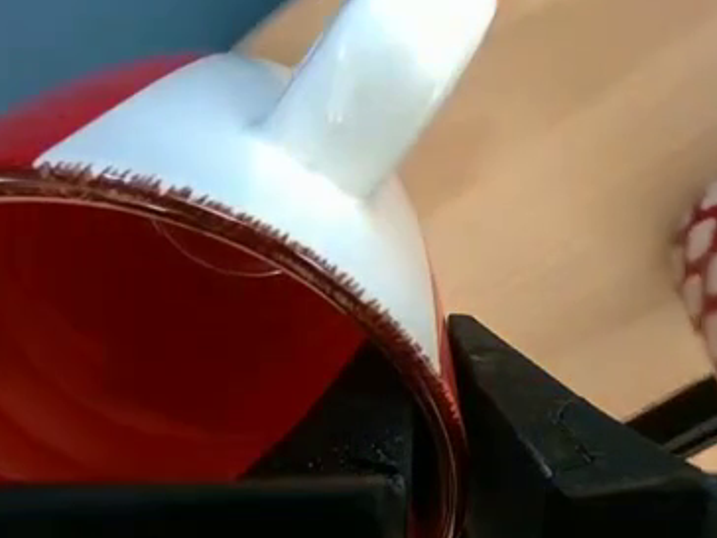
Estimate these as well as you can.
Q: Distance to pixel (229, 462) exceeds distance to the handle @ (387, 28) by how much? Give it in m.
A: 0.051 metres
Q: depth of pixel (603, 162)
Give it in m.
A: 0.194 metres
Q: For this image, determine the depth of pixel (430, 8). Give it in m.
A: 0.084 metres
Q: How far off is pixel (603, 316) from pixel (603, 162)? Give it in m.
A: 0.059 metres
